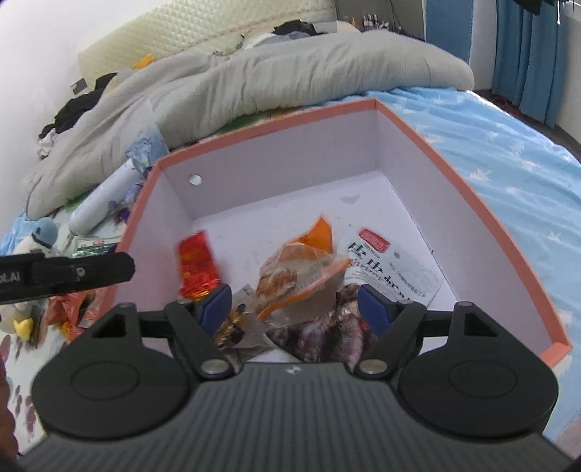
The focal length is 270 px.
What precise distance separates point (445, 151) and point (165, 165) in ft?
1.40

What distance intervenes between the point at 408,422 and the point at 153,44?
1.99m

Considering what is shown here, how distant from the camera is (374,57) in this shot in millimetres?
525

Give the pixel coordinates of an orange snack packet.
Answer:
[297, 276]

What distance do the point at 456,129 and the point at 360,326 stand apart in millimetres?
426

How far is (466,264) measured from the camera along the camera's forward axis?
196mm

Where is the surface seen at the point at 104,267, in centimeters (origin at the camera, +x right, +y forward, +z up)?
(-10.6, 12.2, -2.4)

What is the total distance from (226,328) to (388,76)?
0.61 m

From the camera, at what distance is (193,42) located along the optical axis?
1.36 metres

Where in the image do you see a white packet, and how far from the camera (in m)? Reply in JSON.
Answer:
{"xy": [395, 269], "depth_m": 0.264}

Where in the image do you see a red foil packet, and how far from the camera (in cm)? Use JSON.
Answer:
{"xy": [196, 261], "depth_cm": 28.3}

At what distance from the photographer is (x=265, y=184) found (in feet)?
1.25

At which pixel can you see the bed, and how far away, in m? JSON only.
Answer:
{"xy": [508, 152], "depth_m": 0.354}

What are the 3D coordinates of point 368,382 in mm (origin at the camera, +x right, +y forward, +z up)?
(16, 50, -34)

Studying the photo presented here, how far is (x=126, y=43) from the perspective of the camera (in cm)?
122.2

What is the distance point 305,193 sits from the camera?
0.39 m

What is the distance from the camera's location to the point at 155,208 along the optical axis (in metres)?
0.30

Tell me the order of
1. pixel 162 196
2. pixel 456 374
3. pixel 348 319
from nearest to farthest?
pixel 456 374, pixel 348 319, pixel 162 196

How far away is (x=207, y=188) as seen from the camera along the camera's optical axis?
1.214ft

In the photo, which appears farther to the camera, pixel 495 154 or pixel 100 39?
pixel 100 39
